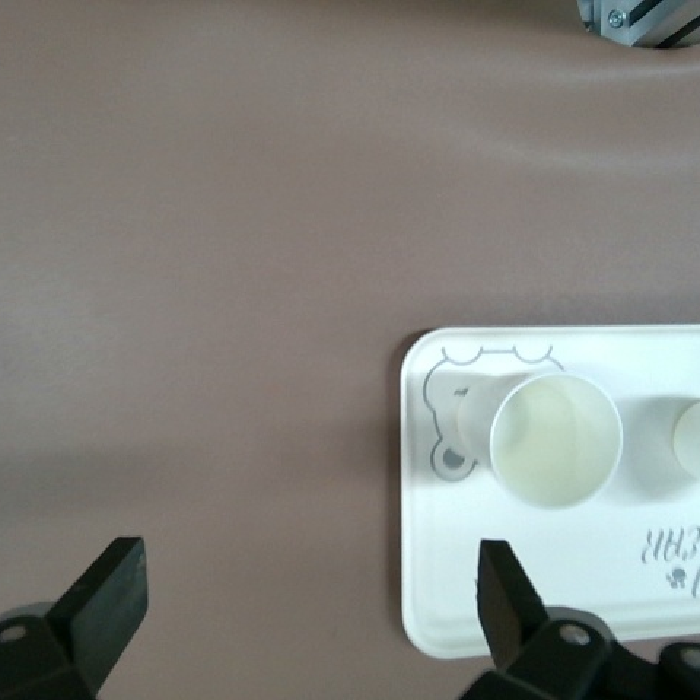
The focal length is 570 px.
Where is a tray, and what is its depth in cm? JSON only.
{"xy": [607, 598], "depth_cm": 40.1}
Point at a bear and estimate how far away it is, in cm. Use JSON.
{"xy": [451, 463], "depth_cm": 38.1}
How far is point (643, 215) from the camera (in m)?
0.40
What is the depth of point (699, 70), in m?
0.40
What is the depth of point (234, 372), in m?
0.36
